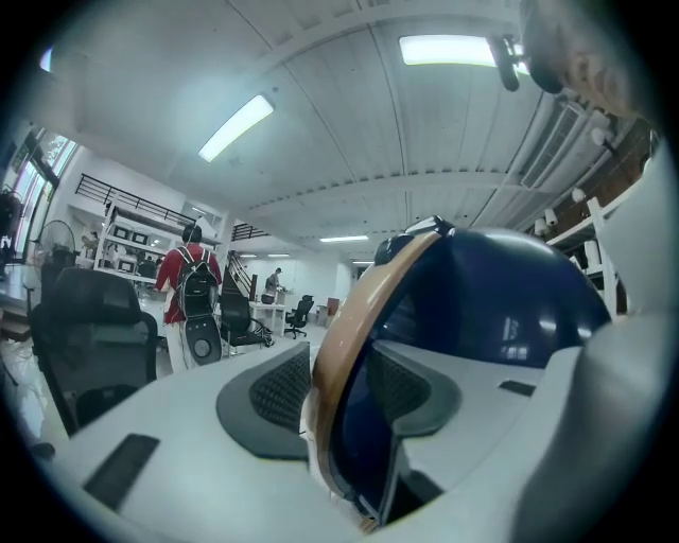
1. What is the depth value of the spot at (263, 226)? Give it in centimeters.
380.6cm
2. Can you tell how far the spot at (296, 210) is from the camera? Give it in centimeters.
333.5cm
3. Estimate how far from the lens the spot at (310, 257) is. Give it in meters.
5.024m
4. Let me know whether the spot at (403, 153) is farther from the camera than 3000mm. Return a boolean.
false
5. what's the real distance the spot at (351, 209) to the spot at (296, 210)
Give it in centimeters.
120.2cm
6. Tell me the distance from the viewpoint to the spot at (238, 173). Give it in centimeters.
212.5cm
